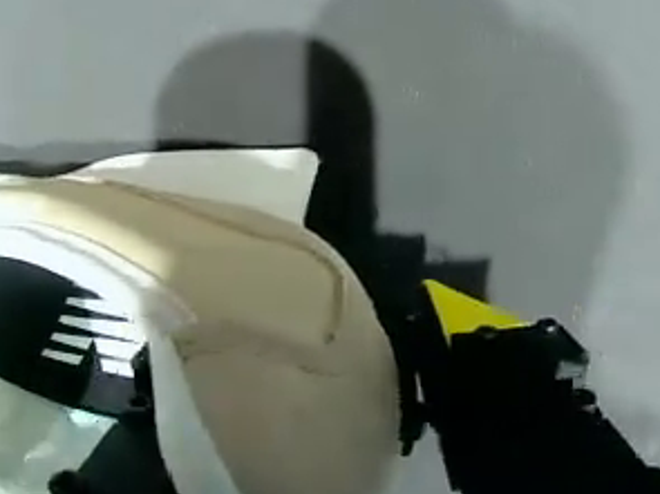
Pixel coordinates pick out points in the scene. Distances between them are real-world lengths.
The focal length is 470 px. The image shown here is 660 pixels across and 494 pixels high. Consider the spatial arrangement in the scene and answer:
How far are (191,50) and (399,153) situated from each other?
76 millimetres

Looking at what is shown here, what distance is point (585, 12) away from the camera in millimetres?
138

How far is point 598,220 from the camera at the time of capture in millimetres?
158

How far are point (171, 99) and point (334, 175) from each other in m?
0.059

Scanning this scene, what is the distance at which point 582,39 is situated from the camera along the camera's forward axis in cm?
14.0

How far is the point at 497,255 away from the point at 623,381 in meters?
0.094

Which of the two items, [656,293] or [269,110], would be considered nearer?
[269,110]

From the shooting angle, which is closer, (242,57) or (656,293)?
(242,57)

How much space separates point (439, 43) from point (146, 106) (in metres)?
0.100

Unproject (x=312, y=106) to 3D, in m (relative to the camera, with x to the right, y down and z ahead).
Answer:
(-0.006, -0.044, 0.146)

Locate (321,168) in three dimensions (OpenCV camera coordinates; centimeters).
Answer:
(-0.3, -2.5, 15.1)

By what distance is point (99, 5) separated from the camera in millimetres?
135

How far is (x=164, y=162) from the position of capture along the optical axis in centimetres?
14.8

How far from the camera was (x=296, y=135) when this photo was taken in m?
0.148

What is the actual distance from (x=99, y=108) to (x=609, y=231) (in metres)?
0.191

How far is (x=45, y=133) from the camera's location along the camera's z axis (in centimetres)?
14.6

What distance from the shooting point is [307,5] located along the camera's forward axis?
13.7 cm

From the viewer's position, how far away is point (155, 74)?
5.59 inches

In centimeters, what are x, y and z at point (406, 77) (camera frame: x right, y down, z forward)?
(2.4, -5.4, 14.3)
